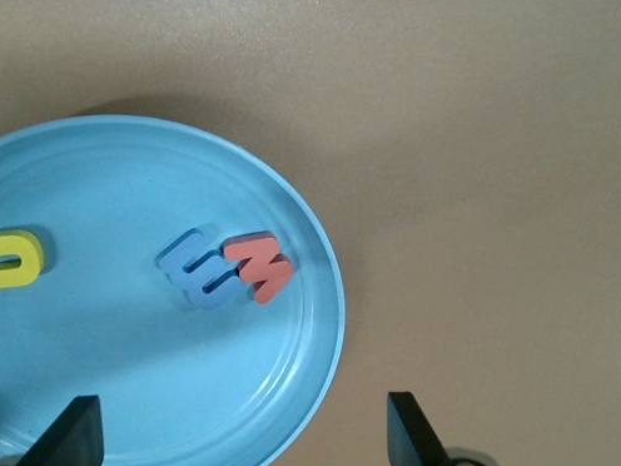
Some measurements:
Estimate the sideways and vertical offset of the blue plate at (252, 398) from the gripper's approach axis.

0.2 centimetres to the left and 4.2 centimetres down

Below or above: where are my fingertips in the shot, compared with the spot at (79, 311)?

below

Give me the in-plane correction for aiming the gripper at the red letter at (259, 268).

0.3 centimetres to the right and 3.1 centimetres up

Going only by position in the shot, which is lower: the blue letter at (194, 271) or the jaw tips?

the jaw tips

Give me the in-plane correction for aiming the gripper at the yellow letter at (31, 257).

9.2 centimetres to the left and 4.1 centimetres up

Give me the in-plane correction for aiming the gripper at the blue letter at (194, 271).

2.7 centimetres to the left and 3.1 centimetres up

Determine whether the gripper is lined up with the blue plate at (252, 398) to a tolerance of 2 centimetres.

no

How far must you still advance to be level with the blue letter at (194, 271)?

6.2 centimetres

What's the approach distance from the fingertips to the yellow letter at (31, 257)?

4.4 centimetres

